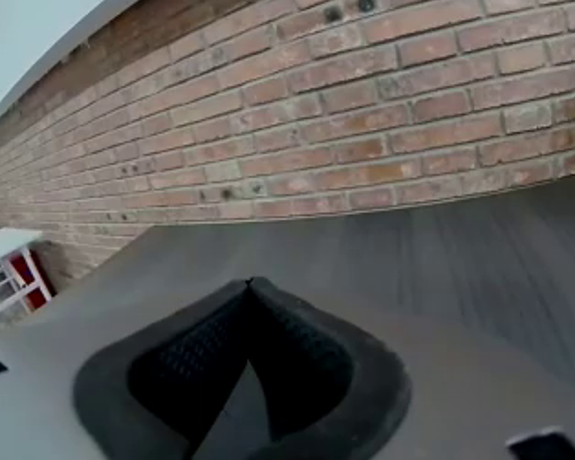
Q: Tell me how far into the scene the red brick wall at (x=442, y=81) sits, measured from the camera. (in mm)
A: 452 mm
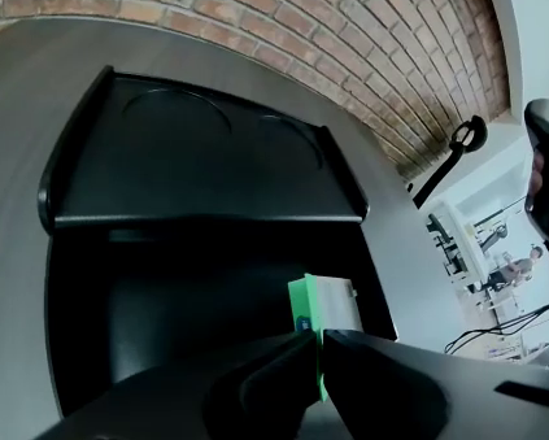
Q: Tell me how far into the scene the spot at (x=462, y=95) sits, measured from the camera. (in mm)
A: 537 mm
